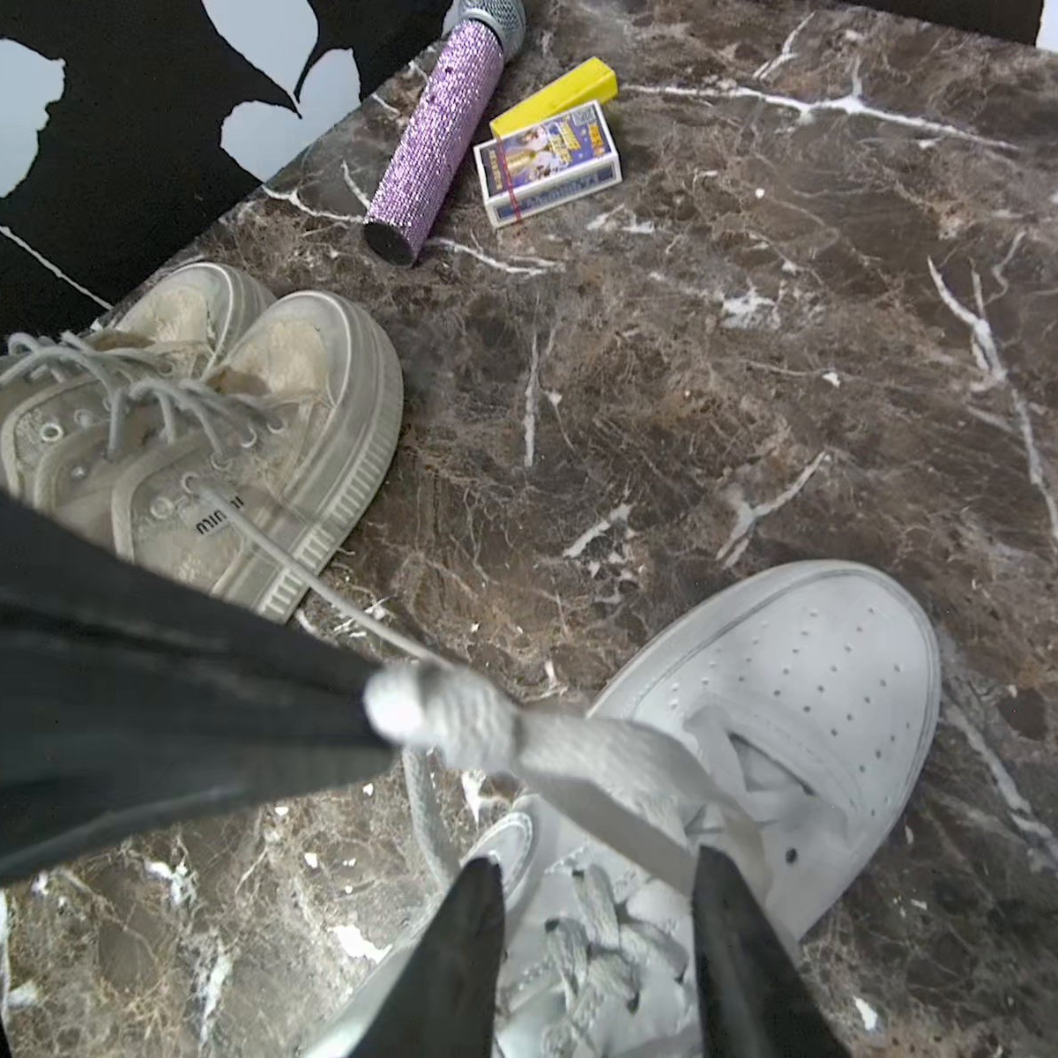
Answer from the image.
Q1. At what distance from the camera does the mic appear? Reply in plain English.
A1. Around 421 millimeters.

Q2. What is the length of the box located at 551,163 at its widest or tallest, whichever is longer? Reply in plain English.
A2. My estimate is 88 millimeters.

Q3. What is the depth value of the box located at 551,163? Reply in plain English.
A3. The box located at 551,163 sits about 377 millimeters away.

